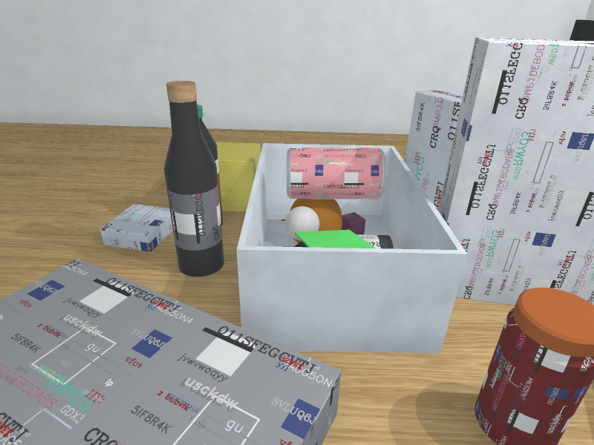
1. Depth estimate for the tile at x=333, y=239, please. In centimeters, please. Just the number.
43.0
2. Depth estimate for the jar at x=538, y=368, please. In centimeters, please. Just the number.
26.6
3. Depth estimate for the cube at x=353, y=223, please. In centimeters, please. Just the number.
57.7
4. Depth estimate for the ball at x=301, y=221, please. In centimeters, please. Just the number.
44.7
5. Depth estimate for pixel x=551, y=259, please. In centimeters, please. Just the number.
43.2
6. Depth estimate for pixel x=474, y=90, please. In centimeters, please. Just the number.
38.0
